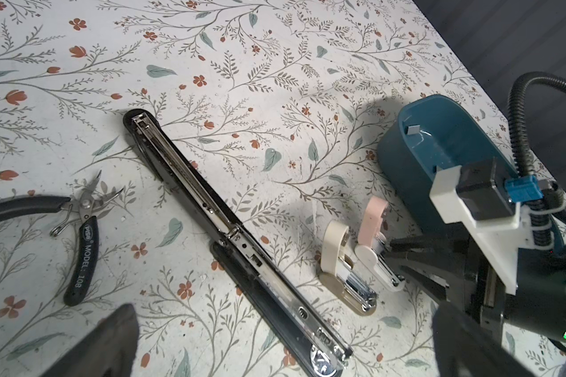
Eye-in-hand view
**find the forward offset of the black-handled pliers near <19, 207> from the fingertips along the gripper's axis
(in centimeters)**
Looks like 12 cm.

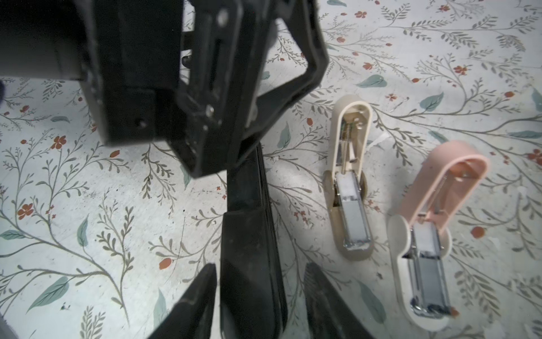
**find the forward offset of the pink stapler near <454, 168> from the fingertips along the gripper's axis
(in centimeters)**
Looks like 3 cm.

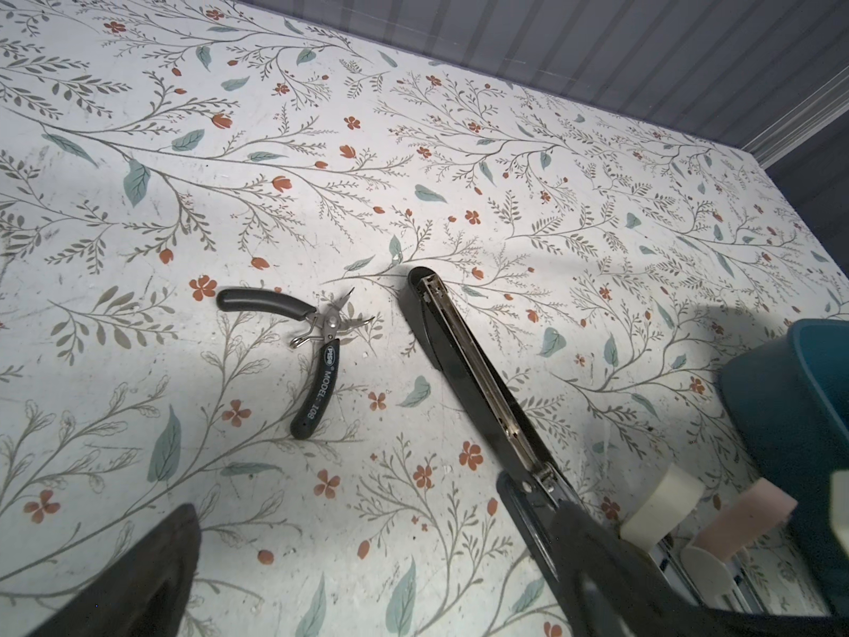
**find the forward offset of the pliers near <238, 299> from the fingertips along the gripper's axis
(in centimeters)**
Looks like 14 cm.

